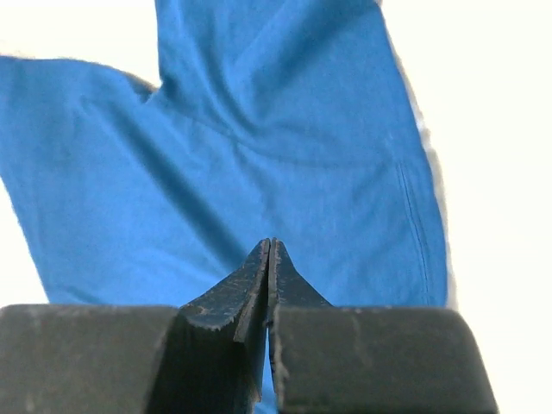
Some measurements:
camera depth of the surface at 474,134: 18.1 centimetres
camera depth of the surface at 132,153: 32.1 centimetres
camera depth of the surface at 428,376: 3.0 centimetres
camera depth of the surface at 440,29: 17.2 centimetres
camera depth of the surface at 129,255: 39.2 centimetres
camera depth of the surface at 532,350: 20.6 centimetres
